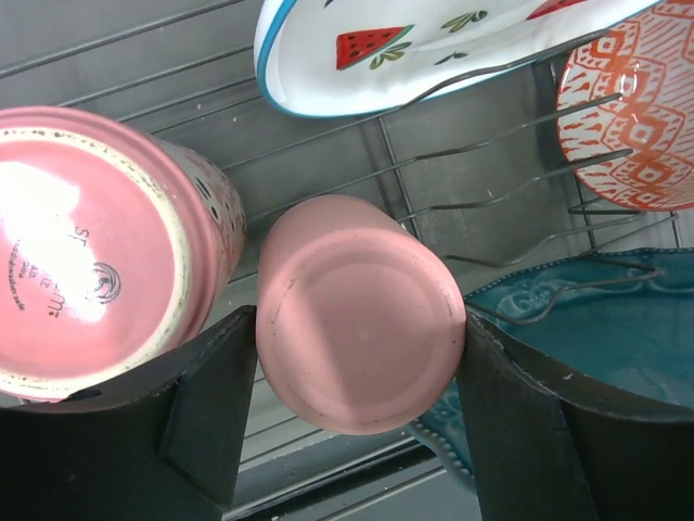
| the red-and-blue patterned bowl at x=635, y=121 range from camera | 241 mm |
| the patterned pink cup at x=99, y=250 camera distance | 118 mm |
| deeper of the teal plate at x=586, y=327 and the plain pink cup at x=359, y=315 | the teal plate |
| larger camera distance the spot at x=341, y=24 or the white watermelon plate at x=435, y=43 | the white watermelon plate at x=435, y=43 |
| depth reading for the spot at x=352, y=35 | 155 mm |
